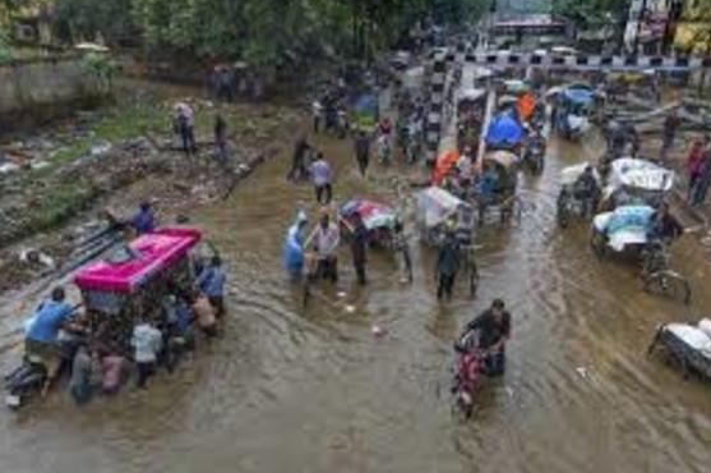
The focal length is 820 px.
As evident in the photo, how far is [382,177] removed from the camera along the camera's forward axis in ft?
80.8

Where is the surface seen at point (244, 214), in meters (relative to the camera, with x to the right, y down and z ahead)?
(-2.80, -0.56, 20.82)

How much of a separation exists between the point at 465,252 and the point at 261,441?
661cm

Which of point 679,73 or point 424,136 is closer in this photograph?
point 424,136

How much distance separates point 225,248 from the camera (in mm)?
18145

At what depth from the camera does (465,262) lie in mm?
16195

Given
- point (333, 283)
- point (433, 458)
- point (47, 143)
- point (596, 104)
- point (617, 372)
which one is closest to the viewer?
point (433, 458)

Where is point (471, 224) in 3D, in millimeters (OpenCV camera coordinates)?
(2444, -255, 17370)

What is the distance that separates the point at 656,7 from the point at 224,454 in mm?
62197

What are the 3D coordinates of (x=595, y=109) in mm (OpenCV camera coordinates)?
(10044, -5316, 34583)

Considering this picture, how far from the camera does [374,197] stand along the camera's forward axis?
73.9 feet

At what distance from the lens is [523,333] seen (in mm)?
14164

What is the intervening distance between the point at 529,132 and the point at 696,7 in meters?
25.7

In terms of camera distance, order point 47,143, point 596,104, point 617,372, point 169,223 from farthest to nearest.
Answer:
point 596,104, point 47,143, point 169,223, point 617,372

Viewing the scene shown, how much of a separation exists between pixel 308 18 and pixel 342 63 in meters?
9.03

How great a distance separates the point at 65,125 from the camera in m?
28.2

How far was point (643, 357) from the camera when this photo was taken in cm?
1322

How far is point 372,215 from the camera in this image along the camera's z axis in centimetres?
1755

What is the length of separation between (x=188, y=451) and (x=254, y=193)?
12.9 meters

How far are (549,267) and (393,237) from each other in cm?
334

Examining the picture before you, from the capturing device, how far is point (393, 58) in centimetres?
4844

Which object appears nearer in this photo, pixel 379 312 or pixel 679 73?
pixel 379 312
